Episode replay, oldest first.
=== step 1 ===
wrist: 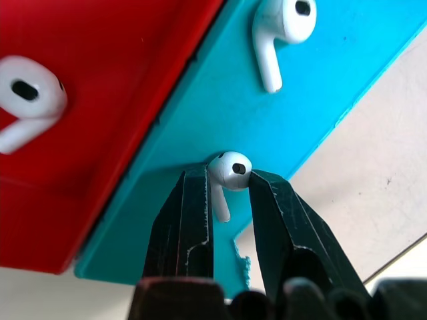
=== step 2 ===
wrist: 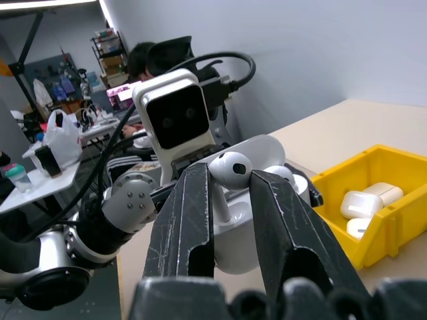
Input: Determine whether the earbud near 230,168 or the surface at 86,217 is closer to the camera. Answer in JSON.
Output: {"answer": "earbud near 230,168"}
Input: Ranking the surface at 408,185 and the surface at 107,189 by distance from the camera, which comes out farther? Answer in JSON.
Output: {"answer": "surface at 408,185"}
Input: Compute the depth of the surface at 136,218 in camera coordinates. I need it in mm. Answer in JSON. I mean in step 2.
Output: {"answer_mm": 262}
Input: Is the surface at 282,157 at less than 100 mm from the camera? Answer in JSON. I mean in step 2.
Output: {"answer": false}
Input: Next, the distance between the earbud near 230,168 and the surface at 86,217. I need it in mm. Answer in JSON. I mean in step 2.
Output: {"answer_mm": 221}
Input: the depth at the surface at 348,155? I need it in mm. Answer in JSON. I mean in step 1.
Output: {"answer_mm": 146}
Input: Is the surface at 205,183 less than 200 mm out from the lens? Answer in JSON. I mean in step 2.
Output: {"answer": true}
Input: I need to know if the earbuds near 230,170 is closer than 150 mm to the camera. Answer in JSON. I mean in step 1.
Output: {"answer": true}
